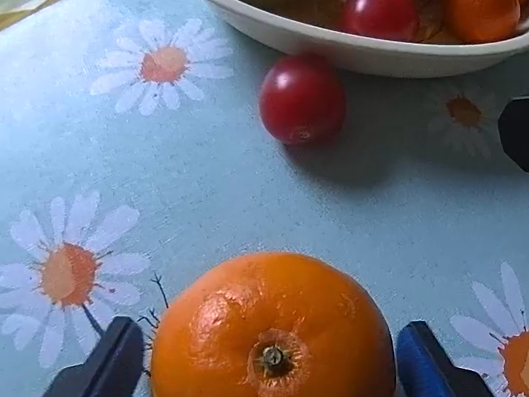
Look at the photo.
1. Image-space vertical direction needed to move the red fruit at [302, 100] onto the orange at [272, 369]: up or down?
[A] down
[B] up
A
2. Which way does the orange at [272, 369] need to move relative to the camera to reach the red fruit at [302, 100], farther or closer?
[A] farther
[B] closer
A
3. Would the gripper, opening to 6.5 cm, be wide enough for the red fruit at [302, 100]?
[A] No
[B] Yes
B
